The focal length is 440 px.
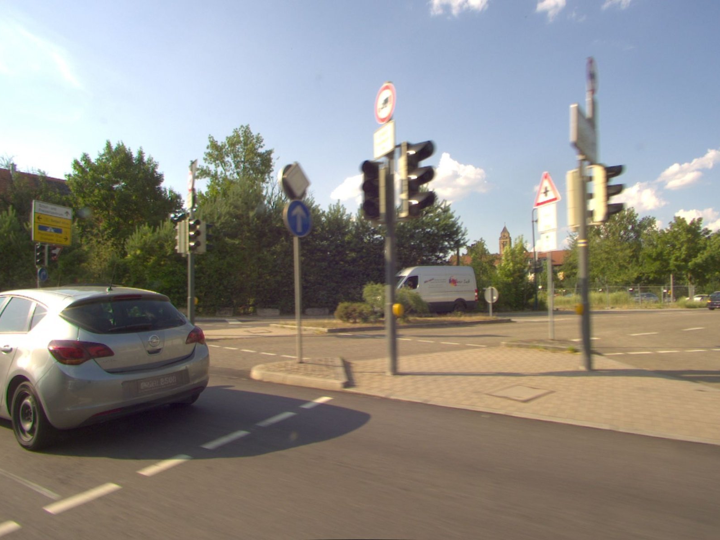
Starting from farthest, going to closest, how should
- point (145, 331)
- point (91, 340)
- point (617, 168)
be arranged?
point (617, 168), point (145, 331), point (91, 340)

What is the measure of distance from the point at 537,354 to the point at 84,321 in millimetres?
8080

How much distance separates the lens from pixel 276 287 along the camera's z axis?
24.0 m

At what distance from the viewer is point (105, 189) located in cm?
3686

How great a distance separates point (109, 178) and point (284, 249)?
21354 millimetres

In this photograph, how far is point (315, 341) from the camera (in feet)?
38.4

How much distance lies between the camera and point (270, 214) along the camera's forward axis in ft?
78.2

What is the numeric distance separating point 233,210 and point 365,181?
57.3ft

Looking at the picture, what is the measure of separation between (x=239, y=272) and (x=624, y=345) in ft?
60.5

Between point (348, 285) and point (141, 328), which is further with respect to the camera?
point (348, 285)

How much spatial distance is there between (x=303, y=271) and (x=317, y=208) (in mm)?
3400

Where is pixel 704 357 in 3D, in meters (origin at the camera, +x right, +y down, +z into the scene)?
(6.85, 1.68, 8.77)

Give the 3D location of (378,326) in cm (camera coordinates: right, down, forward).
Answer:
(63, 180, 1480)

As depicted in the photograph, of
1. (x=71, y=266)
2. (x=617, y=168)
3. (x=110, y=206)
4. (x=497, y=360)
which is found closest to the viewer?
(x=617, y=168)

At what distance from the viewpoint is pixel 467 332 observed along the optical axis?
45.0ft

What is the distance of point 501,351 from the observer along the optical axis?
951 centimetres

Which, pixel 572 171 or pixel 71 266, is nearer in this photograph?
pixel 572 171

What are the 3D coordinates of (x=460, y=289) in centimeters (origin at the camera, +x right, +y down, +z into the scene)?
(530, 98, 2328)

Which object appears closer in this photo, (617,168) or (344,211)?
(617,168)

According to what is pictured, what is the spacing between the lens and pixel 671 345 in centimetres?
1048

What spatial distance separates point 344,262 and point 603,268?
1706 inches

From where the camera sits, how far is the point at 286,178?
7.19 m

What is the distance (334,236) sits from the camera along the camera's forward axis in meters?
25.5
